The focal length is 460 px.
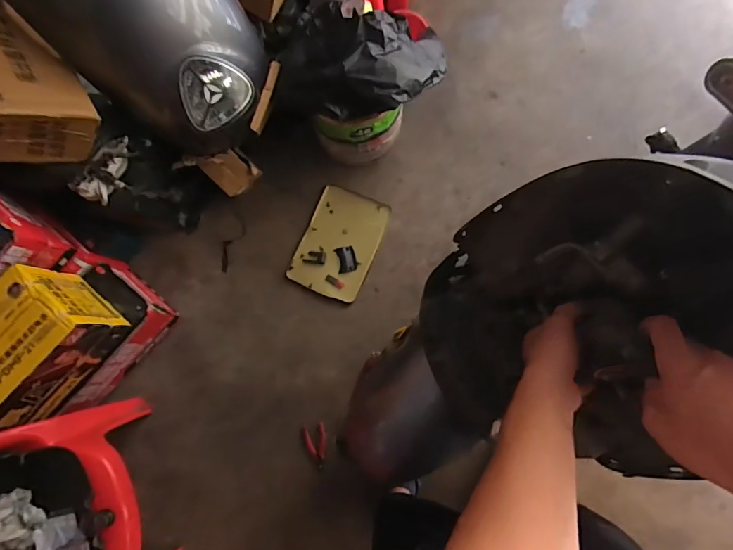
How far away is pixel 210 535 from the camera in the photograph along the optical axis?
1265 millimetres

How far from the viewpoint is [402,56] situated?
1.016 meters

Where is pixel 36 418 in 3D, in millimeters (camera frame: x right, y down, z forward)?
(-760, 329, 1048)

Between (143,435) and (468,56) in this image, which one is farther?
(468,56)

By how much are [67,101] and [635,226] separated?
108.0 cm

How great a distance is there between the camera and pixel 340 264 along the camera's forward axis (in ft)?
4.322

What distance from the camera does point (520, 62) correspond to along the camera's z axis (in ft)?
4.921

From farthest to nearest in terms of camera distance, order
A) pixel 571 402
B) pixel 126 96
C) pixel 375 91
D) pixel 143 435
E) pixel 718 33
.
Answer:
1. pixel 718 33
2. pixel 143 435
3. pixel 126 96
4. pixel 375 91
5. pixel 571 402

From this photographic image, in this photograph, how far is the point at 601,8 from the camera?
1473mm

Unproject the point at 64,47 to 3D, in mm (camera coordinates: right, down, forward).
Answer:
(-692, -521, 1043)

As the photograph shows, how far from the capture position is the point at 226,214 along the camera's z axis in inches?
51.57

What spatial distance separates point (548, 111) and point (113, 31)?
3.873ft

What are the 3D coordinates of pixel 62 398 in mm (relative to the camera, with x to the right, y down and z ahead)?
(-736, 299, 1105)

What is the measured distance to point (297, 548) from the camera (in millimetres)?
1245

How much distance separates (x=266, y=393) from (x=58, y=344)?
0.533 meters

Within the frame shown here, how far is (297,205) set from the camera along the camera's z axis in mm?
1332

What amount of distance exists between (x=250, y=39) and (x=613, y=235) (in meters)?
0.994

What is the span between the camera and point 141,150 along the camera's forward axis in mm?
1130

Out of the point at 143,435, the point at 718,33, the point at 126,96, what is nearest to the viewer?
the point at 126,96

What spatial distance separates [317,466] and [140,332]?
1.940ft

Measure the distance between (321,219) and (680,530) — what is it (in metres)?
1.289

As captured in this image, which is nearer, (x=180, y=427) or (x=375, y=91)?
(x=375, y=91)

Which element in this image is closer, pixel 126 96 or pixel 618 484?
pixel 126 96
